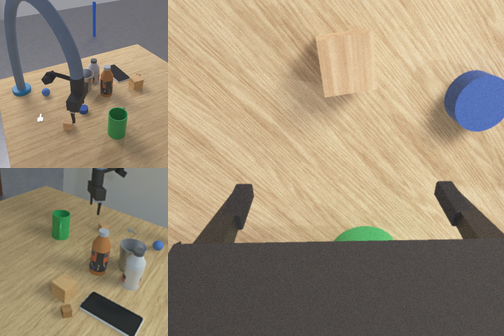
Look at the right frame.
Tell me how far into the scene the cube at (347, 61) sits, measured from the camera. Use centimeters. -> I'd estimate 19.0 centimeters.
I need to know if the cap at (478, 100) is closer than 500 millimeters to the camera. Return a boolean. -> true
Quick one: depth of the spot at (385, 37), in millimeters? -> Estimated at 217 millimeters.
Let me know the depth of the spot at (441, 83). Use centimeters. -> 23.5 centimeters, roughly.
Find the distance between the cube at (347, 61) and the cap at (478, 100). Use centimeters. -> Just about 10.1 centimeters.
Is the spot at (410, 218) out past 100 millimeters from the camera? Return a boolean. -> true
